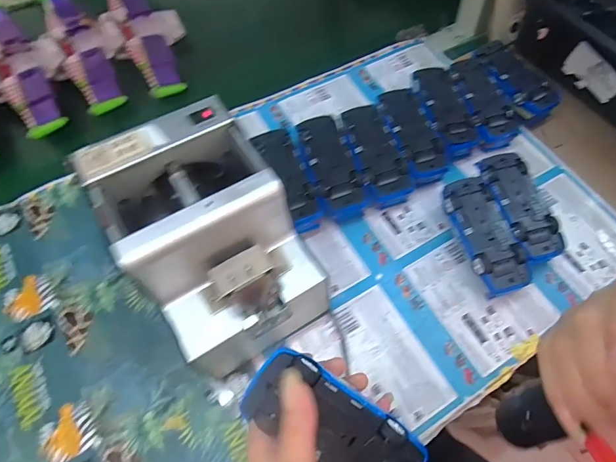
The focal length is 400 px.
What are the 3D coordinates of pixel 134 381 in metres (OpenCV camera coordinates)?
(-0.154, 0.137, 0.390)

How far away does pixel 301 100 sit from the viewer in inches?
22.02

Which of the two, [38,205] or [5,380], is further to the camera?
[38,205]

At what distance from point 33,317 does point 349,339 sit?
0.307m

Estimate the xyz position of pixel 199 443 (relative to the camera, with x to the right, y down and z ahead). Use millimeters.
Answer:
(-90, 181, 357)

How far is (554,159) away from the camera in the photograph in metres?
0.474

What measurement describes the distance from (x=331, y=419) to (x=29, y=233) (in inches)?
15.62

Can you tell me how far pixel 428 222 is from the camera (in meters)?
0.448

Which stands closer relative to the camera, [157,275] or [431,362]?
[157,275]

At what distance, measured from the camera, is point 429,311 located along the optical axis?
396 millimetres

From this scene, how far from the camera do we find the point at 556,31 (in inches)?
20.04

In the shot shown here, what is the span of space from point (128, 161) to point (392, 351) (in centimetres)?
27.9

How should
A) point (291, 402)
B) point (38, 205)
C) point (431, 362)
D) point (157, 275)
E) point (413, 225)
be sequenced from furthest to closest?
point (38, 205), point (413, 225), point (431, 362), point (157, 275), point (291, 402)

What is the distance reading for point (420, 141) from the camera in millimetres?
460

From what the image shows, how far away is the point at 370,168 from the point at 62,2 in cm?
57.0

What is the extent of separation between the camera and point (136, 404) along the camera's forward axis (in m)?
0.381

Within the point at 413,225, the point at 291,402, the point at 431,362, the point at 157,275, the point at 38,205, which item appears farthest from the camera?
the point at 38,205

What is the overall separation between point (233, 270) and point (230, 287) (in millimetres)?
13

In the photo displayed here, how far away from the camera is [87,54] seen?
1.936 ft

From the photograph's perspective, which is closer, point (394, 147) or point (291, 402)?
point (291, 402)

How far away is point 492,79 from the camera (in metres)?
0.496

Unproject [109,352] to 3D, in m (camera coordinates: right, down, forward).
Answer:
(-0.182, 0.114, 0.407)

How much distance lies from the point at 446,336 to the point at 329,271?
5.36 inches
